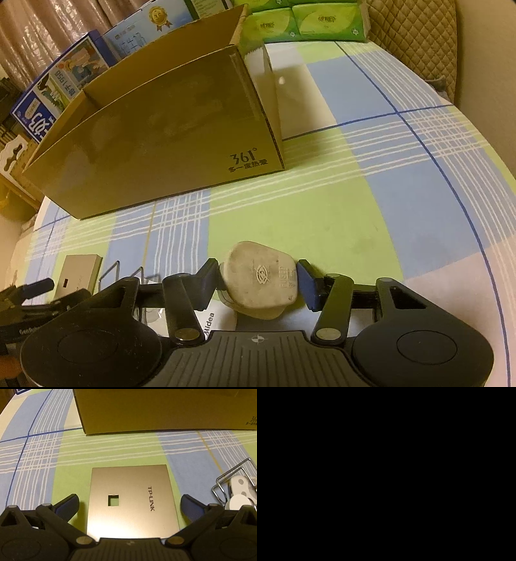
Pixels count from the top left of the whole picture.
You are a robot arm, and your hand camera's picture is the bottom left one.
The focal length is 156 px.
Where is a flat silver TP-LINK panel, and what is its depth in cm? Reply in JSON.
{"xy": [132, 500], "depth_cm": 15.3}
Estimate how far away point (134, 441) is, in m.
0.221
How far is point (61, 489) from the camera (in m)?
0.170
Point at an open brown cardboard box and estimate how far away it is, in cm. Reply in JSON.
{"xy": [172, 393], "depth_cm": 18.0}
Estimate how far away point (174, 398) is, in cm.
18.5
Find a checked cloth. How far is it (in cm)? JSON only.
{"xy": [50, 450], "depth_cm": 21.1}
